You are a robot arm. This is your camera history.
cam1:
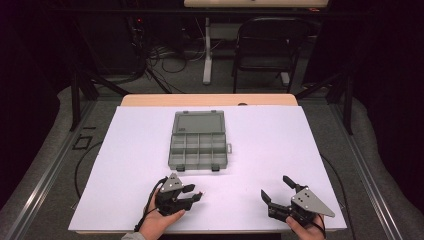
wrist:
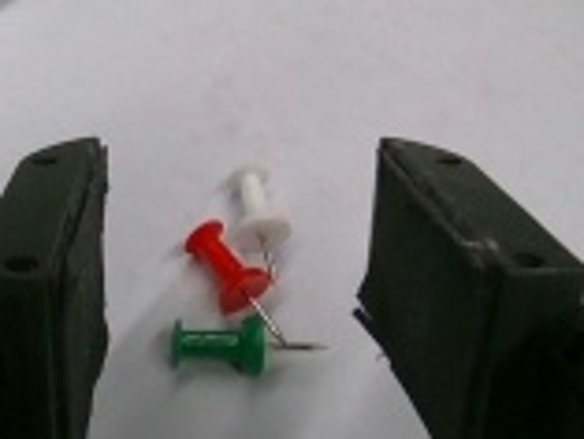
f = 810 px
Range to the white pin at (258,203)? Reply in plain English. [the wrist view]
Estimated at 5.3 in.

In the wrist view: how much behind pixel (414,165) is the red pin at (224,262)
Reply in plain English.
Just about 1.2 in.

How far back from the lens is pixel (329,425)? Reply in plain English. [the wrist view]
4.8 in, roughly.

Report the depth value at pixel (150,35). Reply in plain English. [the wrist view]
The depth is 6.1 in.

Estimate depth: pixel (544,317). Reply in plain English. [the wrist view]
3.1 in or so.

